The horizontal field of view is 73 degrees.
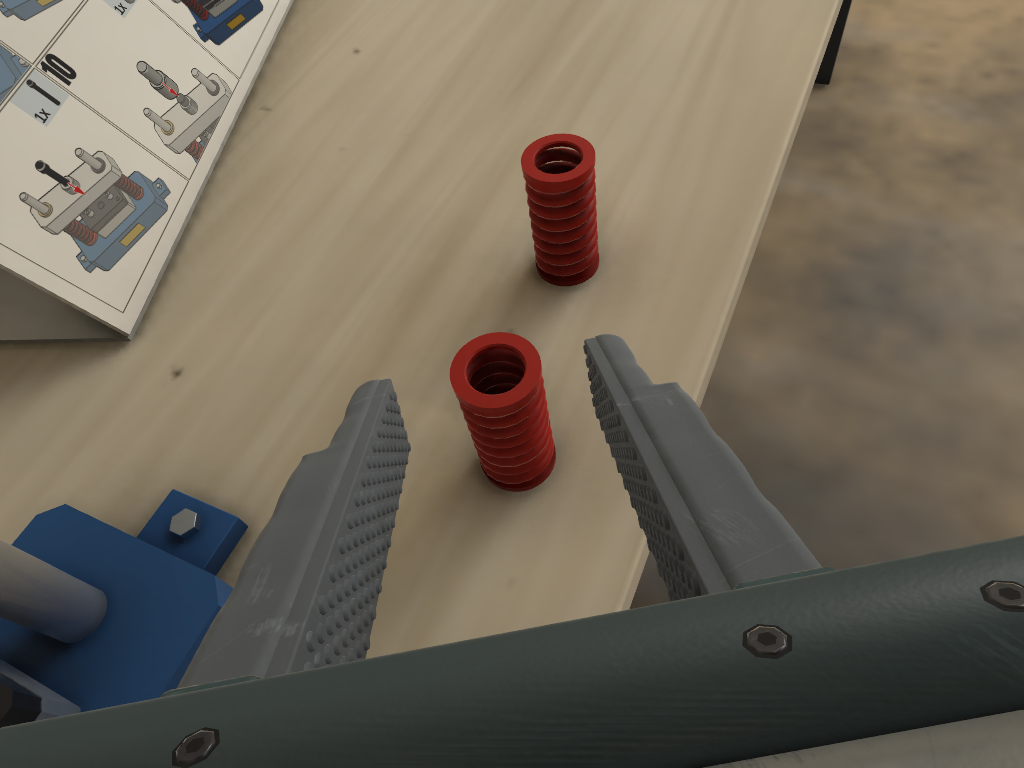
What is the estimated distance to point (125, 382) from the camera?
340 millimetres

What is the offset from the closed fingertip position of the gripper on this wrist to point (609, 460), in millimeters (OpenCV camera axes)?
(45, 28, 74)

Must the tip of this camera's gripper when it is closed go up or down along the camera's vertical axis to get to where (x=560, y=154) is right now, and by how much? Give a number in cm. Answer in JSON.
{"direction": "up", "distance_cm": 10.4}

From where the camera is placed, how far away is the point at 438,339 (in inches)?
12.97

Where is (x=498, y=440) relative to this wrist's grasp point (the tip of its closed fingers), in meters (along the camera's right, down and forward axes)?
(0.000, 0.017, 0.041)

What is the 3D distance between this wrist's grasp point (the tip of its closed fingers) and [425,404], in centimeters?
10.7

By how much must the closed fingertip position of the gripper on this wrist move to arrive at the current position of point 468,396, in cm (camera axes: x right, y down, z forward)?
(-0.9, 0.1, 2.3)

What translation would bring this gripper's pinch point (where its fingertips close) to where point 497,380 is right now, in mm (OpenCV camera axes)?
(0, -5, 52)

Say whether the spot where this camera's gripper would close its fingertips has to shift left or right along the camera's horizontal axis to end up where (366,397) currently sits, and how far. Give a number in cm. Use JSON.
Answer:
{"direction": "left", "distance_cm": 3.5}

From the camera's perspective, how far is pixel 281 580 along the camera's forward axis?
0.115 metres

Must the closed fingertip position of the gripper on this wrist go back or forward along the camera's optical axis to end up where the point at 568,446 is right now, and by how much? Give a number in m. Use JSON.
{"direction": "forward", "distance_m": 0.080}

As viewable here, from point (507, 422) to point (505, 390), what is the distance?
0.032 metres

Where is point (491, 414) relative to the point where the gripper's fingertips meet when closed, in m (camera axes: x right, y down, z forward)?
(-0.002, 0.007, 0.024)

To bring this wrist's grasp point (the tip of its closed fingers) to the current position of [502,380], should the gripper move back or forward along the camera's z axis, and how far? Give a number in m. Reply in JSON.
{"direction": "forward", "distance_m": 0.053}

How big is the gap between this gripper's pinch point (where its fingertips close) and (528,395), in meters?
0.024

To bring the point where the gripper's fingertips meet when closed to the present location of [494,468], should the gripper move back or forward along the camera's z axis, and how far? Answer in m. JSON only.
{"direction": "forward", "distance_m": 0.061}

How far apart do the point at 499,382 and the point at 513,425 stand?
0.024 metres

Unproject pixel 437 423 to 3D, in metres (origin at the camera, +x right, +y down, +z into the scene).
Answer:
(-0.033, 0.017, 0.303)

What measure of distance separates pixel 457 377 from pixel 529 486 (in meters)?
0.065

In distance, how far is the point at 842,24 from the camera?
161.6cm
